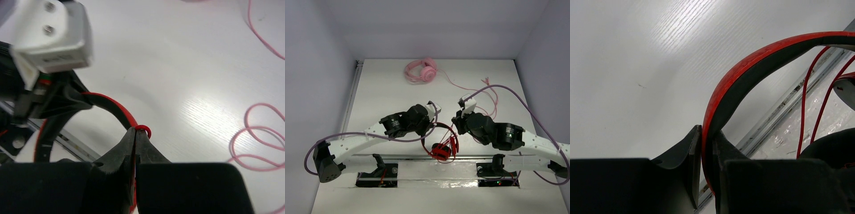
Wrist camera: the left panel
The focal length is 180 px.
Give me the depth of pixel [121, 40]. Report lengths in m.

Depth: 0.474m.

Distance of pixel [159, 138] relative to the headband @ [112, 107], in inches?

Just about 7.7in.

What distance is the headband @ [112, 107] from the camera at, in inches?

It's roughly 9.2in from the lens.

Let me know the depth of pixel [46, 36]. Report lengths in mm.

109mm from the camera.

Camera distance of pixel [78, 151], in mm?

Depth: 411mm.

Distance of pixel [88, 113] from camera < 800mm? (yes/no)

yes

